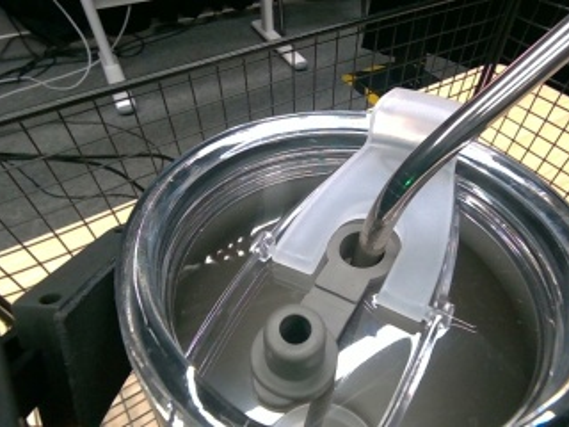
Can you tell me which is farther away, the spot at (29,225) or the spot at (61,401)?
the spot at (29,225)
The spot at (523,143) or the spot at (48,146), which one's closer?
the spot at (523,143)
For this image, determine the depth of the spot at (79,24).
about 1.67 m
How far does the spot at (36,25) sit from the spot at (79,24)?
about 0.16 m
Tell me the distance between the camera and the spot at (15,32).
about 1.76 m
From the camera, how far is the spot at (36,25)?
about 1.66 m
